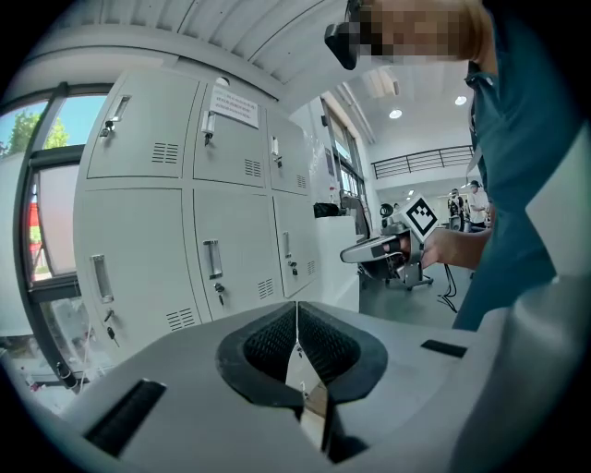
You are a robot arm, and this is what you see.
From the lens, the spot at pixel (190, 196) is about 0.33 metres away.
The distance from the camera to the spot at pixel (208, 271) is 0.36 metres.
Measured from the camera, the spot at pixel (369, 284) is 2.04 metres away.
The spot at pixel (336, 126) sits 3.84 metres from the camera.
